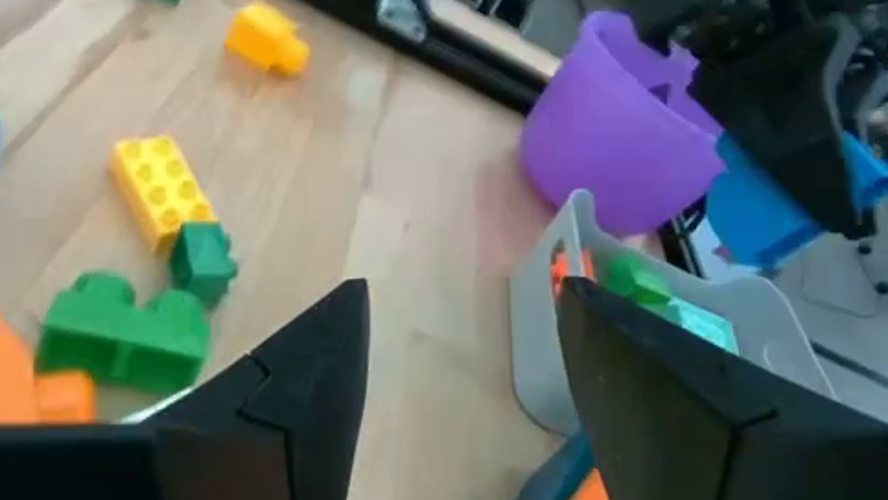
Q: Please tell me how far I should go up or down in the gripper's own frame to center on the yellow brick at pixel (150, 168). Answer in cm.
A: Go 4.1 centimeters down.
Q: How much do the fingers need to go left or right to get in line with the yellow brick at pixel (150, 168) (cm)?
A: 14.6 centimeters to the left, approximately.
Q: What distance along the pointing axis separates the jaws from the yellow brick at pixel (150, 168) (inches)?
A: 8.0 inches or so.
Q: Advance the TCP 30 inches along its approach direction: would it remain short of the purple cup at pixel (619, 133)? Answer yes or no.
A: No
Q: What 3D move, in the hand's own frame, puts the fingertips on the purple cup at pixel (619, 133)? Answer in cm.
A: Move the gripper 14.9 centimeters to the right, 5.5 centimeters down and 33.5 centimeters forward.
